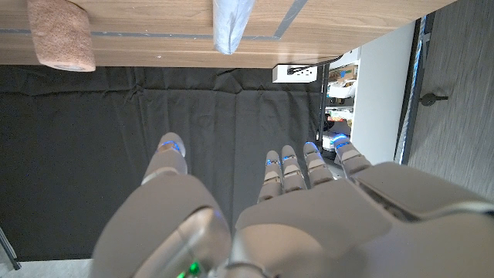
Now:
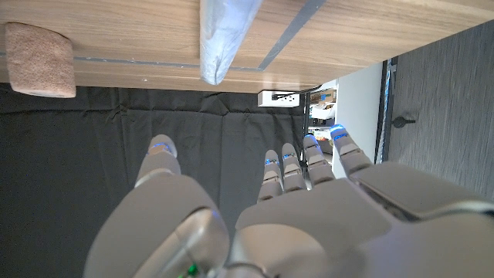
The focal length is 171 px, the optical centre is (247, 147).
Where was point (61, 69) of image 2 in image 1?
[80, 40]
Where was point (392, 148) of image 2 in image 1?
[418, 128]
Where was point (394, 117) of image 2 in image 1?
[423, 94]
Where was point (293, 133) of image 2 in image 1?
[310, 111]
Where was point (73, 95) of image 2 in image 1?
[93, 68]
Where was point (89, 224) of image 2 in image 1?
[117, 198]
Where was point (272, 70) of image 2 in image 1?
[289, 38]
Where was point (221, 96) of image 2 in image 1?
[234, 72]
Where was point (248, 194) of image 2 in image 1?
[262, 173]
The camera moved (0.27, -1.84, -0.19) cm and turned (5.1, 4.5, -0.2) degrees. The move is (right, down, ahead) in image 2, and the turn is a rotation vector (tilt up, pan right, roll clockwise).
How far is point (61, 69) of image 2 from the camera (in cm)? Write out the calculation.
In image 1: (80, 40)
Lens distortion: small, but non-square pixels can throw off triangulation
Depth by eye ≈ 23.7 cm
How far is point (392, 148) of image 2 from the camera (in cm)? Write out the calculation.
In image 1: (418, 128)
Lens distortion: small
With the camera's turn undone = (418, 128) rotated by (-5.1, -4.5, 0.2) degrees = (392, 145)
Disparity in y = 145 - 148 = -3 px, too small to triangulate
Depth by eye ≈ 147.0 cm
